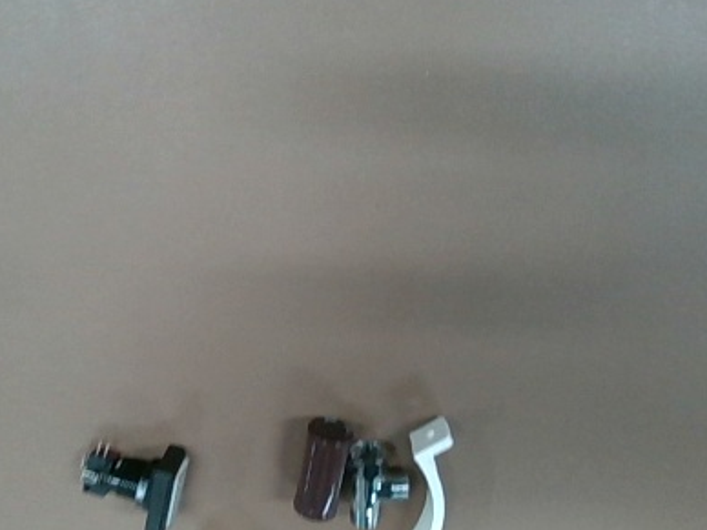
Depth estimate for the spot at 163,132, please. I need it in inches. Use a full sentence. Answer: From the viewpoint of this photo, the spot at 163,132 is 15 inches away.
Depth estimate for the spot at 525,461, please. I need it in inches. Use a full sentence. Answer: From the viewpoint of this photo, the spot at 525,461 is 19 inches away.
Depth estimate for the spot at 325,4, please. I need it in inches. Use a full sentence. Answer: From the viewpoint of this photo, the spot at 325,4 is 14 inches away.
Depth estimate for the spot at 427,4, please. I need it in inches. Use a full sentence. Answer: From the viewpoint of this photo, the spot at 427,4 is 15 inches away.
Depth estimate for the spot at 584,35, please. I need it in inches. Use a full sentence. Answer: From the viewpoint of this photo, the spot at 584,35 is 15 inches away.
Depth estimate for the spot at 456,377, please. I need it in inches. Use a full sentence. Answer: From the viewpoint of this photo, the spot at 456,377 is 18 inches away.
